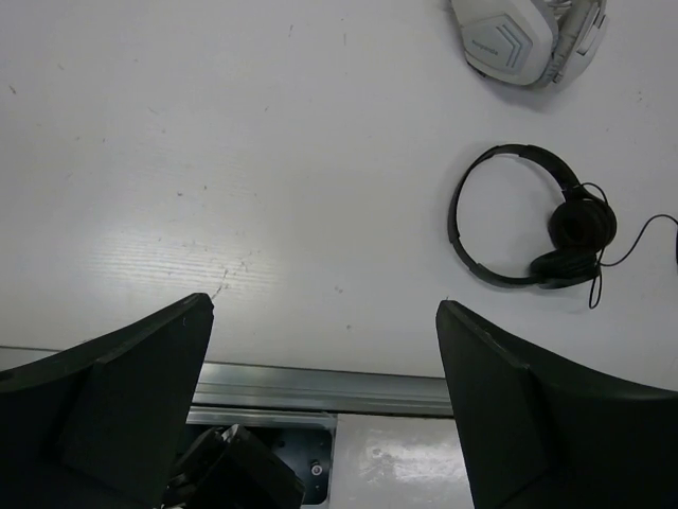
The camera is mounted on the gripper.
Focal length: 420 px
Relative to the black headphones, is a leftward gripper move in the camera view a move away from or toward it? away from
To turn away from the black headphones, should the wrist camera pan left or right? left
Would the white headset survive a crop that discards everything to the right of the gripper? no
